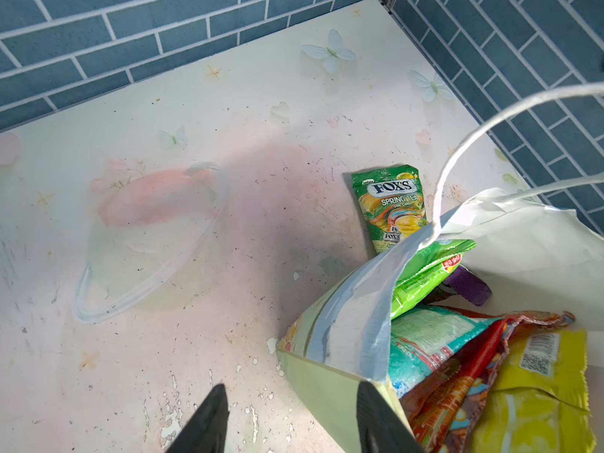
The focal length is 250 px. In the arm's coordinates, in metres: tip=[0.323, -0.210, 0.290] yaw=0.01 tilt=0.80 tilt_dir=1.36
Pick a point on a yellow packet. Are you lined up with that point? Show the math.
Yellow packet: at (536, 416)
Where the gripper would land if lowered vertically: (249, 344)
Gap right in the picture ≈ 0.193 m
Gap up in the picture ≈ -0.037 m
Picture right, in the arm's axes = (cos(yaw), sin(yaw)) = (cos(0.01), sin(0.01)) = (1.000, 0.010)
Picture up, in the arm's axes = (-sin(yaw), cos(yaw)) = (-0.010, 1.000)
Move = gap right * picture right + gap up * picture up = 0.193 * (1.000, 0.010) + (-0.037) * (-0.010, 1.000) = (0.193, -0.035) m
Goal = tip + move = (0.323, -0.210) + (0.193, -0.035) = (0.516, -0.245) m
Length of the move = sqrt(0.193^2 + (-0.035)^2) = 0.196 m
Lined up (within 0.02 m)? 0.196 >= 0.02, so no
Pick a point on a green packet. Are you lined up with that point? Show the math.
Green packet: at (387, 189)
Where the gripper would land if lowered vertically: (249, 344)
Gap right in the picture ≈ 0.219 m
Gap up in the picture ≈ 0.228 m
Picture right, in the arm's axes = (cos(yaw), sin(yaw)) = (cos(0.01), sin(0.01)) = (1.000, 0.010)
Picture up, in the arm's axes = (-sin(yaw), cos(yaw)) = (-0.010, 1.000)
Move = gap right * picture right + gap up * picture up = 0.219 * (1.000, 0.010) + 0.228 * (-0.010, 1.000) = (0.217, 0.230) m
Goal = tip + move = (0.323, -0.210) + (0.217, 0.230) = (0.540, 0.020) m
Length of the move = sqrt(0.217^2 + 0.230^2) = 0.316 m
Lined up (within 0.02 m)? 0.316 >= 0.02, so no
